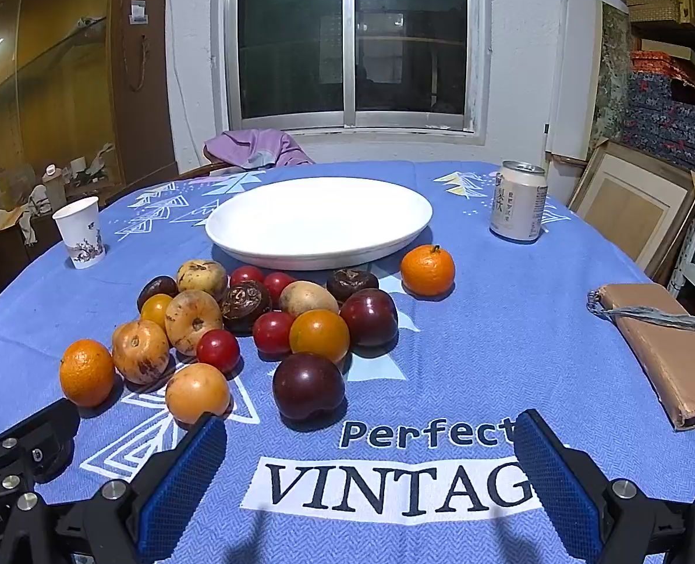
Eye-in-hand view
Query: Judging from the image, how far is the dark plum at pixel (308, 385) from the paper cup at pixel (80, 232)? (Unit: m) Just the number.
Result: 0.407
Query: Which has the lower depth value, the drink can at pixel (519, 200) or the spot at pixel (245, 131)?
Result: drink can at pixel (519, 200)
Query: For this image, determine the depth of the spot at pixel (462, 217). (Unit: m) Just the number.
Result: 0.460
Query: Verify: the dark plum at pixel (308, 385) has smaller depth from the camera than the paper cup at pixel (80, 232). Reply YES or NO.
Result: YES
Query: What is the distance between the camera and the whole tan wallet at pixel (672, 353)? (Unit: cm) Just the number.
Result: 18.3
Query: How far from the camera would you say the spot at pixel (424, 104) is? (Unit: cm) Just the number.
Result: 144.2
